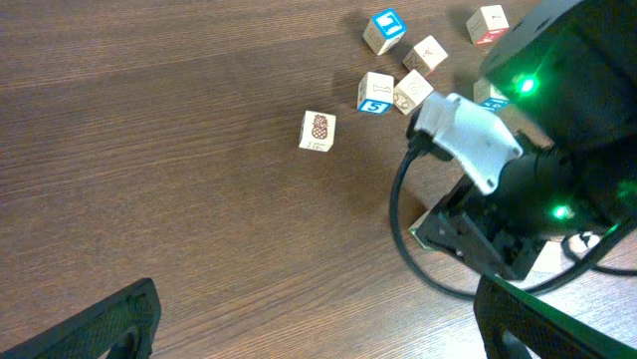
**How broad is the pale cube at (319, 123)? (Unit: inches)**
1.2 in

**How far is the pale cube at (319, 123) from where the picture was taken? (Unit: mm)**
313 mm

